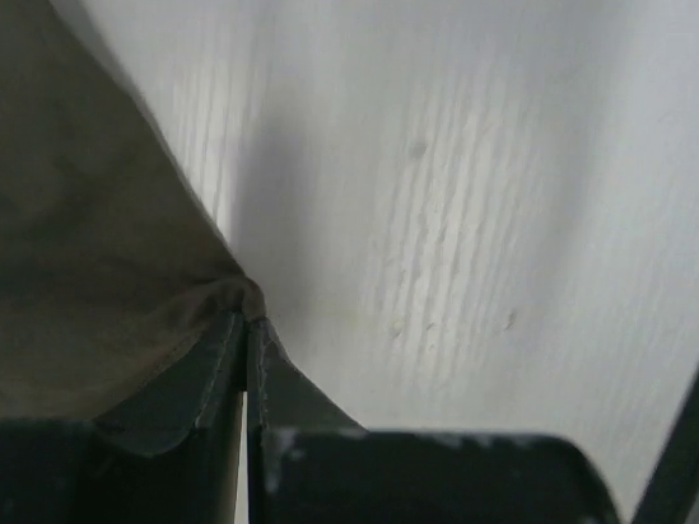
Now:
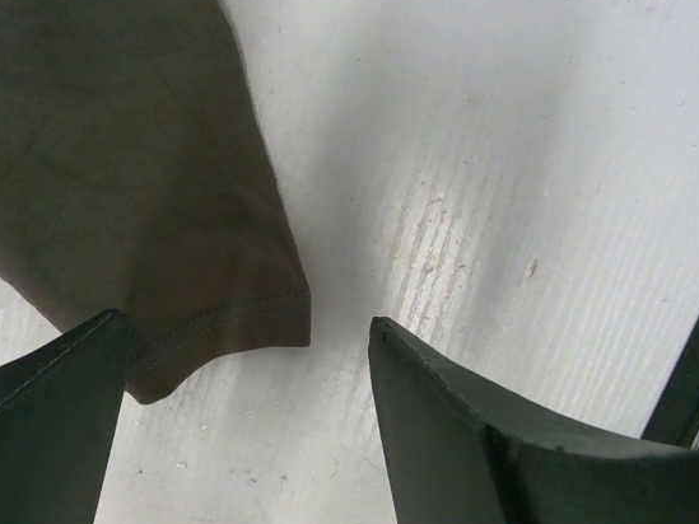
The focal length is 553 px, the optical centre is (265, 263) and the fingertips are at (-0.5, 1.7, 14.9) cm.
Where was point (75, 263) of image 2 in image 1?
[25, 375]
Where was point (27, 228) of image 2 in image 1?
out of view
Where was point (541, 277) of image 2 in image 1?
[523, 325]
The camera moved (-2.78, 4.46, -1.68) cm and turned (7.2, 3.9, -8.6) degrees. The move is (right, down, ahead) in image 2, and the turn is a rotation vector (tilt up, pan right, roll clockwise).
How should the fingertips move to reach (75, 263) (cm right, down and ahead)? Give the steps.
In image 1: (25, 375)
Lens distortion: small
With the camera's turn undone = (25, 375) rotated by (-7.2, -3.9, 8.6) degrees = (-50, 411)
Parallax in y = 411 - 263 = 148 px
Pixels from centre = 411 - 263 = 148 px
Depth = (focal length × move down - pixels from centre × move ahead) / parallax = (553 × 4.46 - 148 × (-1.68)) / 148 = (2466.38 - (-248.64)) / 148 = 2715.02 / 148 = 18.3 cm
Right of the camera = (x - centre x) × depth / focal length = (75 - 265) × 18.3 / 553 = -6.3 cm
Down from the camera = (y - centre y) × depth / focal length = (263 - 263) × 18.3 / 553 = 0.0 cm
Offset = (right, down, depth) - fingertips = (-6.3, 0.0, 18.3) - (-0.5, 1.7, 14.9) = (-5.8, -1.7, 3.4) cm
Between the fingers? no
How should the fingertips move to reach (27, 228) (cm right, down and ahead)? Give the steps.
In image 1: out of view, so can't triangulate
Depth by eye ≈ 18.0 cm
Right of the camera = (x - centre x) × depth / focal length = (27 - 265) × 18.0 / 553 = -7.7 cm
Down from the camera = (y - centre y) × depth / focal length = (228 - 263) × 18.0 / 553 = -1.1 cm
Offset = (right, down, depth) - fingertips = (-7.7, -1.1, 18.0) - (-0.5, 1.7, 14.9) = (-7.2, -2.8, 3.1) cm
Between the fingers? no
